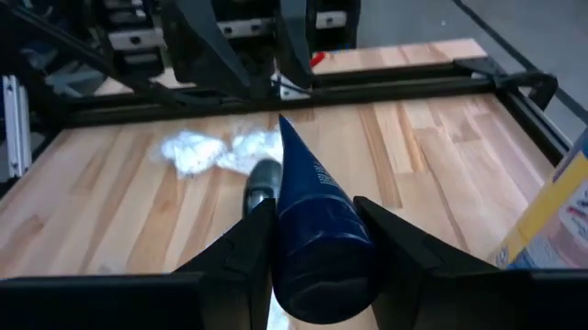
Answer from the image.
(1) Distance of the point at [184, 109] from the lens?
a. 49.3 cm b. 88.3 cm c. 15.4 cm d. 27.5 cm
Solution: a.
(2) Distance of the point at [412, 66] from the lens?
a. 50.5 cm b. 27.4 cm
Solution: a.
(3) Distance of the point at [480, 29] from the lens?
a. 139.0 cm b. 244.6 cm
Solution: b.
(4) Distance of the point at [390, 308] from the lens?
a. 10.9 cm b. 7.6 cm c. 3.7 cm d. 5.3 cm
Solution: b.
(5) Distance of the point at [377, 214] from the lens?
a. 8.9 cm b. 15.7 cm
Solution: a.
